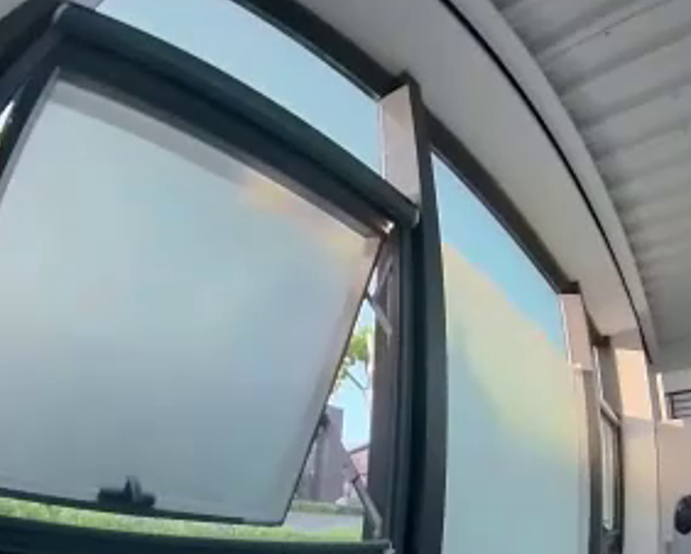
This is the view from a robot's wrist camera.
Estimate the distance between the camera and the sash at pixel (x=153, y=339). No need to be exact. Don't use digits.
Six hundred sixty-four millimetres
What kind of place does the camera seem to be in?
Beside windows, under a ribbed ceiling or roof
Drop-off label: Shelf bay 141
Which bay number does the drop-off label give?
Bay 141
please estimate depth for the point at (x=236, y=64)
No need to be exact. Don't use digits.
Nine hundred sixteen millimetres
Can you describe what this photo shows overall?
A tilted view looks up at a row of dark-framed windows with frosted or hazy panes, one of which is swung open. Through the gap there is some greenery and part of a building, with blue sky above. A pale ribbed ceiling or roof curves across the upper right.
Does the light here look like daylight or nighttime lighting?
Daylight
